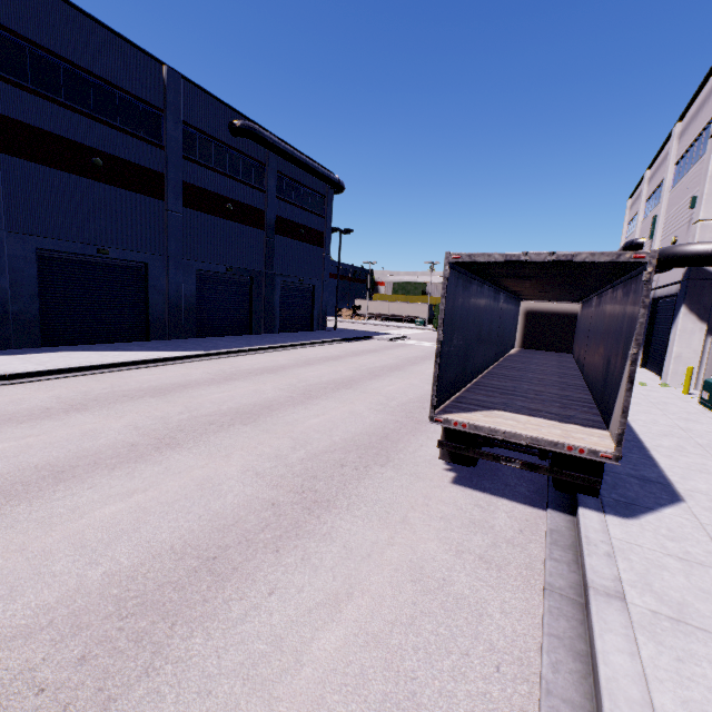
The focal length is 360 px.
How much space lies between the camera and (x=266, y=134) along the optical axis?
24469mm

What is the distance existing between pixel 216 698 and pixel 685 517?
663cm

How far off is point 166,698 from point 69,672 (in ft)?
2.90

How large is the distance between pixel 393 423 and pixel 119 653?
23.9 ft

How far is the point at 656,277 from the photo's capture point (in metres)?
21.8

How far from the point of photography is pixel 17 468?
605 cm

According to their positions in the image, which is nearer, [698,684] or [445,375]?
[698,684]

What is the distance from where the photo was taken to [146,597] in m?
3.69

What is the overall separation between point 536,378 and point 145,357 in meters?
15.1

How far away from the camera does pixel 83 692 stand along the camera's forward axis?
2.79 metres

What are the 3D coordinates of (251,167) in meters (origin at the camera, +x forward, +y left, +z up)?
(25.56, 7.47, 13.54)

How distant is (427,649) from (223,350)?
17.1 meters

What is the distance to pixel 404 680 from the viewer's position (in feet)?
9.98

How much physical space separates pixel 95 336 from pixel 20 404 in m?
10.5

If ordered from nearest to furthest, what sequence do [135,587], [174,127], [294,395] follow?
[135,587]
[294,395]
[174,127]

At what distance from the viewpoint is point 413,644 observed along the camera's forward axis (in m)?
3.37

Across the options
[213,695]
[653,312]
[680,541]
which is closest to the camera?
[213,695]

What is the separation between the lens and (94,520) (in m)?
4.86

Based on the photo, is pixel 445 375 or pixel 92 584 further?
pixel 445 375

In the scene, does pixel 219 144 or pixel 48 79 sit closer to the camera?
pixel 48 79

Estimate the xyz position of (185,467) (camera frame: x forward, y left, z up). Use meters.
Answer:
(6.47, 3.10, -2.03)

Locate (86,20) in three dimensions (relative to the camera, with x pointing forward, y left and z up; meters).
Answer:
(16.09, 12.20, 15.16)

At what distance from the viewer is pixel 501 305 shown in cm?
1234
